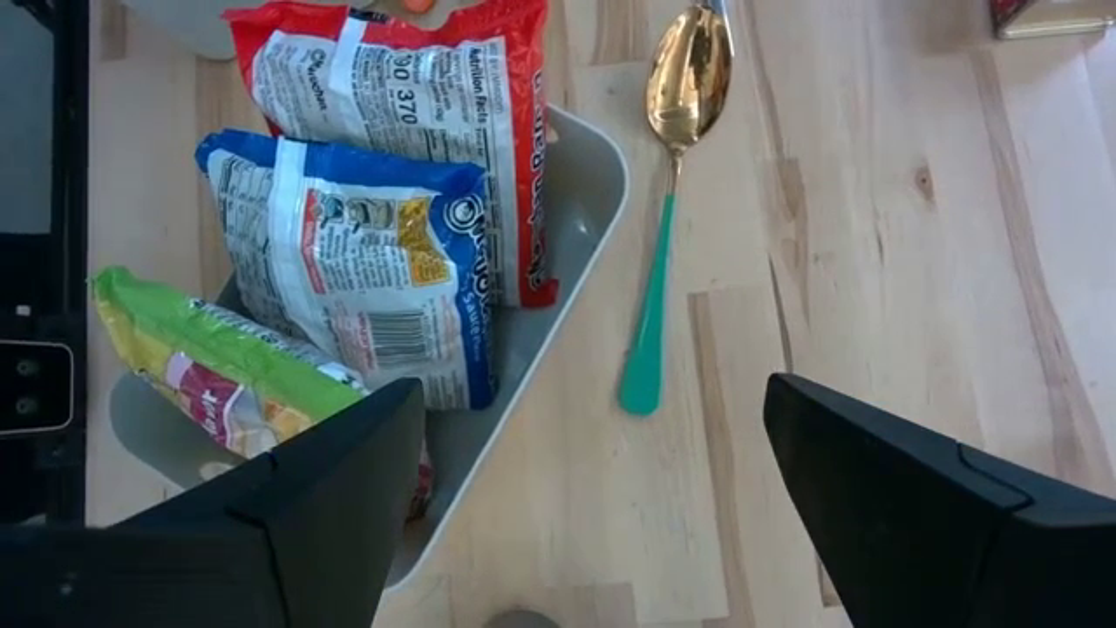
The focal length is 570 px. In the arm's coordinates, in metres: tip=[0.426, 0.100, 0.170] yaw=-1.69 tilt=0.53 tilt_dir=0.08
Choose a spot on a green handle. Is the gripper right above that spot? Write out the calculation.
Green handle: at (640, 382)
Spot straight below the gripper: (617, 405)
Offset right in the picture ≈ 0.012 m
Offset up in the picture ≈ 0.011 m
Picture right, in the arm's axes = (cos(yaw), sin(yaw)) = (cos(-1.69), sin(-1.69)) = (-0.119, -0.993)
Picture up, in the arm's axes = (-sin(yaw), cos(yaw)) = (0.993, -0.119)
Move = offset right × picture right + offset up × picture up = 0.012 × (-0.119, -0.993) + 0.011 × (0.993, -0.119) = (0.009, -0.013) m
Target = tip + move = (0.426, 0.100) + (0.009, -0.013) = (0.435, 0.087) m
Length of the move = √(0.009² + (-0.013)²) = 0.016 m
Lined up (within 0.02 m)? 0.016 < 0.02, so yes
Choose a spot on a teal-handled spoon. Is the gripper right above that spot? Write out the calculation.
Teal-handled spoon: at (687, 84)
Spot straight below the gripper: (617, 405)
Offset right in the picture ≈ 0.036 m
Offset up in the picture ≈ 0.153 m
Picture right, in the arm's axes = (cos(yaw), sin(yaw)) = (cos(-1.69), sin(-1.69)) = (-0.119, -0.993)
Picture up, in the arm's axes = (-sin(yaw), cos(yaw)) = (0.993, -0.119)
Move = offset right × picture right + offset up × picture up = 0.036 × (-0.119, -0.993) + 0.153 × (0.993, -0.119) = (0.148, -0.054) m
Target = tip + move = (0.426, 0.100) + (0.148, -0.054) = (0.574, 0.046) m
Length of the move = √(0.148² + (-0.054)²) = 0.158 m
Lined up (within 0.02 m)? 0.158 ≥ 0.02, so no
